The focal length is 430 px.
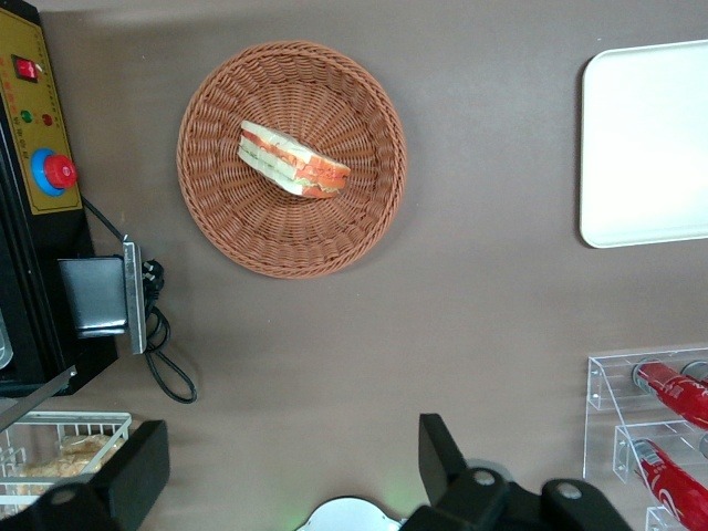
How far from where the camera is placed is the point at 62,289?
54.8 centimetres

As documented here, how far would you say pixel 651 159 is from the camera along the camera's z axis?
60.1cm

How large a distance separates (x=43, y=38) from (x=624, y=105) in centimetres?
77.5

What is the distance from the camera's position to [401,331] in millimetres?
656

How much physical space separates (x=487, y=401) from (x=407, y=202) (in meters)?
0.34

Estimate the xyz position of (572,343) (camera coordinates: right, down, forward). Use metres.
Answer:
(0.334, 0.112, 0.662)

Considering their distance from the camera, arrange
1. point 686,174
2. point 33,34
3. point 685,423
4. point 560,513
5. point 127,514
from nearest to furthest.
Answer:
point 560,513, point 127,514, point 33,34, point 686,174, point 685,423

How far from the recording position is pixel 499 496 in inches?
3.84

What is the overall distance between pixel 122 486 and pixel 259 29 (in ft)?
1.95

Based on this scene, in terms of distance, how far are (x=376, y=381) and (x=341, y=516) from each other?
0.24m

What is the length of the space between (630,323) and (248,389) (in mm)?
601

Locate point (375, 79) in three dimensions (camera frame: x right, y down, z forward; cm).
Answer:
(2.5, -26.0, 57.9)

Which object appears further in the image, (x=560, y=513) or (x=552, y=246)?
(x=552, y=246)

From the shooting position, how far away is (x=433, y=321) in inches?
25.73

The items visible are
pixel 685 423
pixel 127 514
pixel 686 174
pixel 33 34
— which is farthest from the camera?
pixel 685 423

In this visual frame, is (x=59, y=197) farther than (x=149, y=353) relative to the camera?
No

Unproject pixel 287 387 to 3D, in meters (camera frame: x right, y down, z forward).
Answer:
(-0.110, 0.184, 0.676)

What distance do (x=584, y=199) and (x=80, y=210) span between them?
713 mm

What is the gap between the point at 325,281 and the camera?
0.64 metres

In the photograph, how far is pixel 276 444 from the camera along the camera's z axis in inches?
27.44

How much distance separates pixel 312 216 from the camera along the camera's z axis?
60.8cm

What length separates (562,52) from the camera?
1.878ft

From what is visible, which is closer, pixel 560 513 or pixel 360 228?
pixel 560 513
